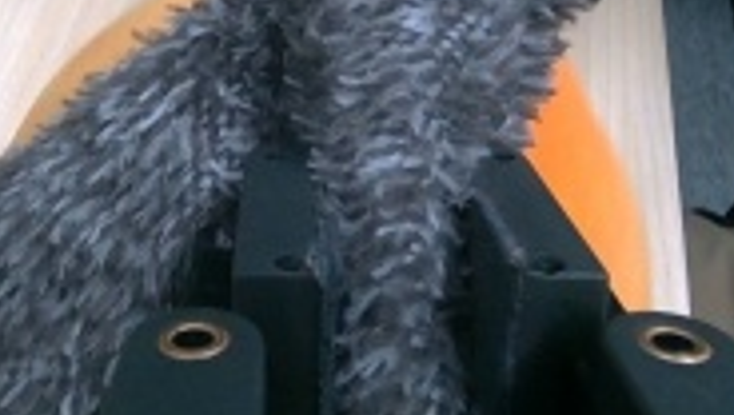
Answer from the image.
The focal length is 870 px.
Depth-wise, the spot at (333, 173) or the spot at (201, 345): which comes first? spot at (201, 345)
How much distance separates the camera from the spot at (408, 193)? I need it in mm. 90
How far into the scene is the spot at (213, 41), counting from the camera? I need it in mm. 100
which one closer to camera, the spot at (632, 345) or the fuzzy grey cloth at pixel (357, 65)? spot at (632, 345)
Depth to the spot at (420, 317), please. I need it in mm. 87
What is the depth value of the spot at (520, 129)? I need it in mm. 104
